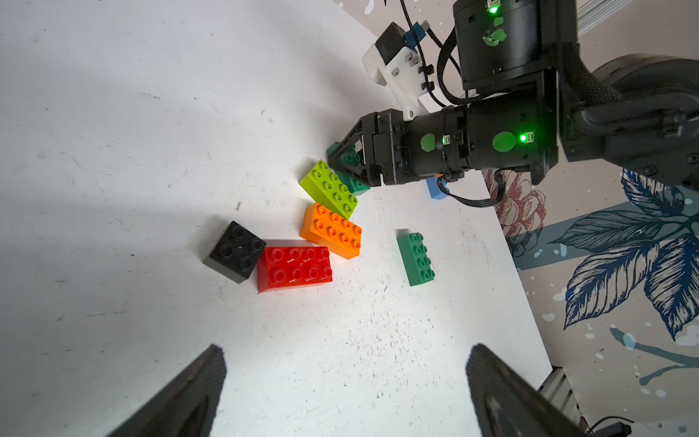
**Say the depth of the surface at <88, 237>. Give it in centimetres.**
15.1 cm.

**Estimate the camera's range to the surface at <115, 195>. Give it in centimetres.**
16.6 cm.

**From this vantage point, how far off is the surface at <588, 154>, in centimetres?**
16.8 cm.

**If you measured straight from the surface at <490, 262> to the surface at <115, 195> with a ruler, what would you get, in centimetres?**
60.7 cm.

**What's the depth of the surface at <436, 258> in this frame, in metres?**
0.410 m.

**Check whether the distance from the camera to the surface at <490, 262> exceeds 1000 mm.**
No.

